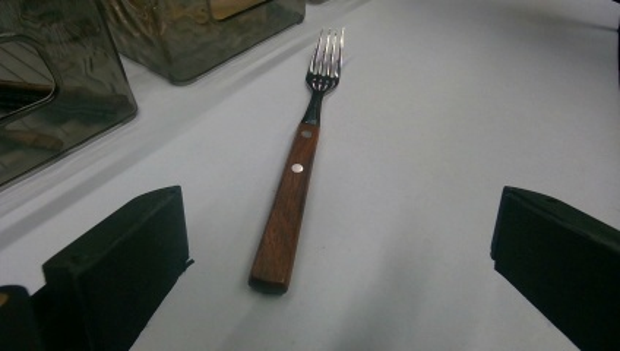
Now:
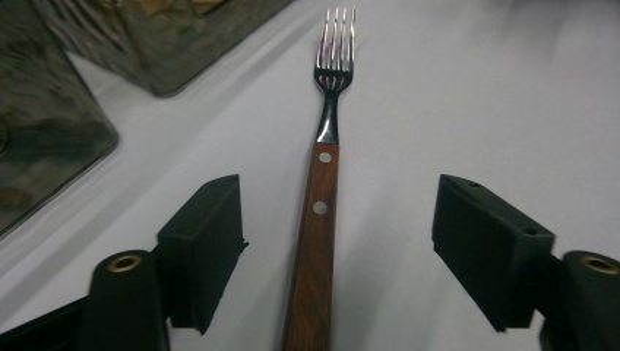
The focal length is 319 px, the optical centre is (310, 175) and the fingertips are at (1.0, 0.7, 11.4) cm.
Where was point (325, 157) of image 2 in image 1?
[307, 134]
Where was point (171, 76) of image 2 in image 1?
[187, 69]
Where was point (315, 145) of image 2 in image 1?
[299, 127]
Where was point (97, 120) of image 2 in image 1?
[123, 94]
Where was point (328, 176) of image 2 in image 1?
[307, 146]
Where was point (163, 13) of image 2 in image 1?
[187, 16]
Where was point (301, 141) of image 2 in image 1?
[289, 125]
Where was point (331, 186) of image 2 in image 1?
[309, 154]
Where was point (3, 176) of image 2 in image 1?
[45, 121]
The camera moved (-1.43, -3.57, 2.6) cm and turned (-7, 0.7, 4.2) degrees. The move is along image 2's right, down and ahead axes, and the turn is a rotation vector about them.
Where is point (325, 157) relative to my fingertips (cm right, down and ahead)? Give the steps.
Match in image 1: (307, 134)
Lens distortion: small
Corrected for the turn = (307, 134) rotated by (7, -0.7, -4.2) degrees = (298, 94)
Shift in y = 94 - 157 = -63 px
Pixels from centre = 94 - 175 = -81 px
Depth = (focal length * move down - pixels from centre * move ahead) / shift = (319 * (-3.57) - (-81) * 2.6) / (-63) = (-1138.83 - (-210.6)) / (-63) = -928.23 / (-63) = 14.7 cm
Right of the camera = (x - centre x) * depth / focal length = (325 - 310) * 14.7 / 319 = 0.7 cm
Down from the camera = (y - centre y) * depth / focal length = (157 - 175) * 14.7 / 319 = -0.8 cm
Offset = (right, down, depth) - fingertips = (0.7, -0.8, 14.7) - (1.0, 0.7, 11.4) = (-0.3, -1.5, 3.3) cm
Is that point where the fingertips would close? no
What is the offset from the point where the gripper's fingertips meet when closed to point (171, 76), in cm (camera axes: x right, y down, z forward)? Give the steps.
Match in image 1: (187, 69)
Lens distortion: small
Corrected for the turn = (187, 69) rotated by (7, -0.7, -4.2) degrees = (167, 33)
Shift in y = 33 - 76 = -43 px
Pixels from centre = 33 - 175 = -142 px
Depth = (focal length * move down - pixels from centre * move ahead) / shift = (319 * (-3.57) - (-142) * 2.6) / (-43) = (-1138.83 - (-369.2)) / (-43) = -769.63 / (-43) = 17.9 cm
Right of the camera = (x - centre x) * depth / focal length = (171 - 310) * 17.9 / 319 = -7.8 cm
Down from the camera = (y - centre y) * depth / focal length = (76 - 175) * 17.9 / 319 = -5.6 cm
Offset = (right, down, depth) - fingertips = (-7.8, -5.6, 17.9) - (1.0, 0.7, 11.4) = (-8.8, -6.3, 6.5) cm
Is that point where the fingertips would close? no
